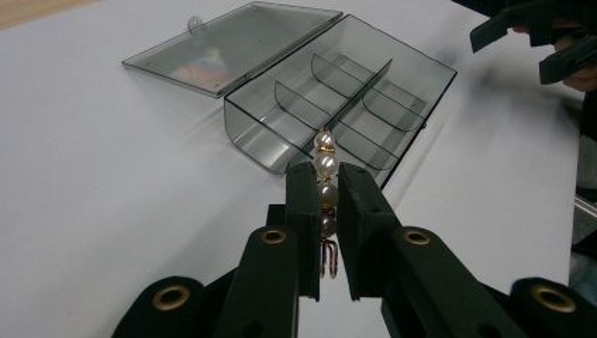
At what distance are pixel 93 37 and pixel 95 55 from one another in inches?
1.15

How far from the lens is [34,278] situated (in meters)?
0.170

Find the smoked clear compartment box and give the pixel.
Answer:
(331,106)

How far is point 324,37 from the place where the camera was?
0.960 ft

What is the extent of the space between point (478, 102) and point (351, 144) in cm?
17.9

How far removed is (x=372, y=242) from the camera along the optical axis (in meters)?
0.078

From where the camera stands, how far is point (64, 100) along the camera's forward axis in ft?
0.797

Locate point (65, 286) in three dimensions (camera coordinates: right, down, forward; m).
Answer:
(-0.131, 0.066, 0.171)

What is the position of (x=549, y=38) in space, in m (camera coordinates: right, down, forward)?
(0.262, -0.136, 0.316)

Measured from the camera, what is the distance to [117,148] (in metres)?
0.227

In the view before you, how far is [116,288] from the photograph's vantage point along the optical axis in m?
0.175

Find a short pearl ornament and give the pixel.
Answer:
(325, 185)

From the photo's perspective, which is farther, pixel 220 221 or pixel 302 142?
pixel 302 142

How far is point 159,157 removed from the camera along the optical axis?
9.01 inches

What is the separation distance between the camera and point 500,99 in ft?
1.149

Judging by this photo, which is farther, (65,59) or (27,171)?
(65,59)

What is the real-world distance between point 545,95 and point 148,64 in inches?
17.78

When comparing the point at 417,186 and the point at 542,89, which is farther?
the point at 542,89

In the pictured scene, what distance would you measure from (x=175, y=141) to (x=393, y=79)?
0.230 meters
